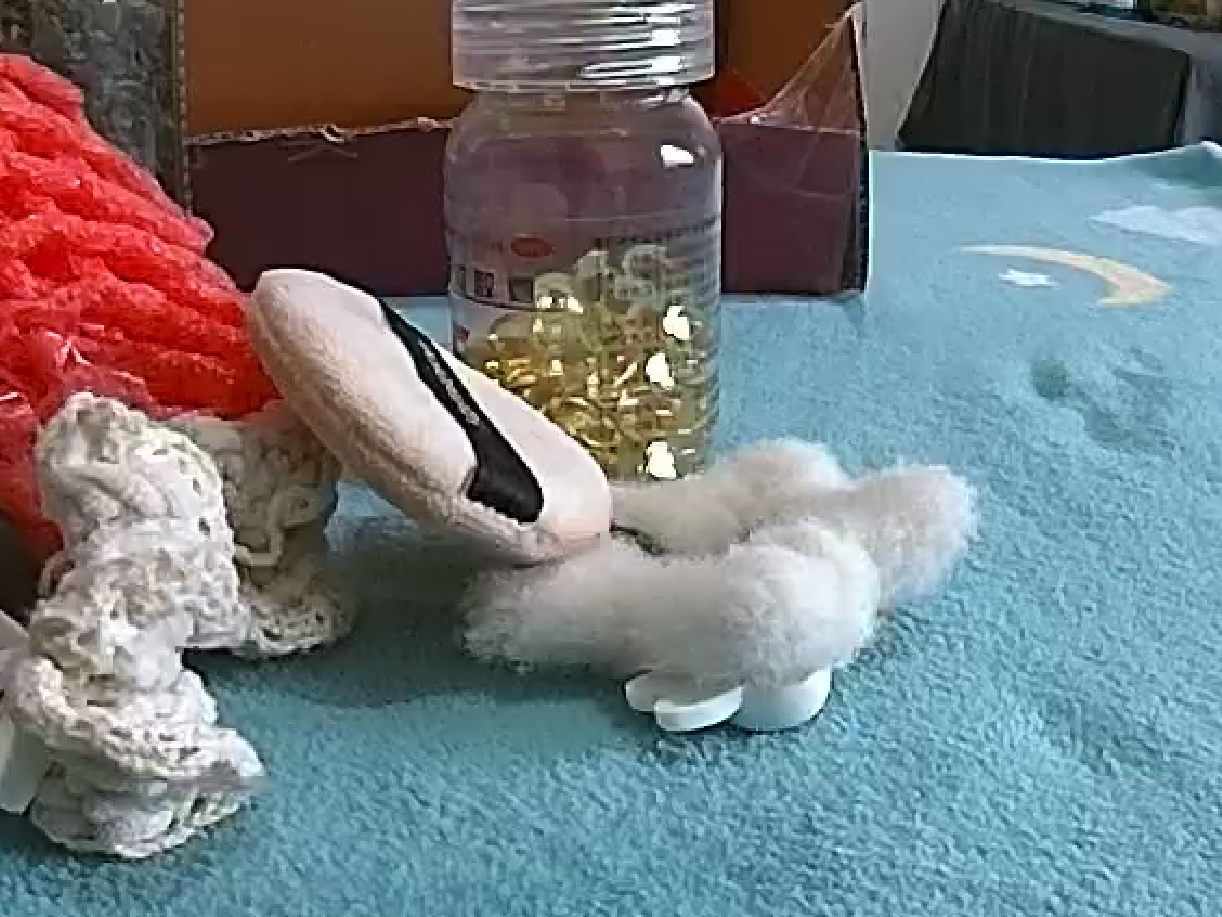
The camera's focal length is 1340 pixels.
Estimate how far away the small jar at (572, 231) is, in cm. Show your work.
Physical size ≈ 4.2 cm
Edges: (447, 231), (720, 231)
Apparent size = 720 - 447 = 273 px
Distance = focal length * physical size / apparent size = 1340 * 4.2 / 273 = 20.6 cm
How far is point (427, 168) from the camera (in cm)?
29.1
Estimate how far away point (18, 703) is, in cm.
11.4
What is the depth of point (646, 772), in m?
0.146
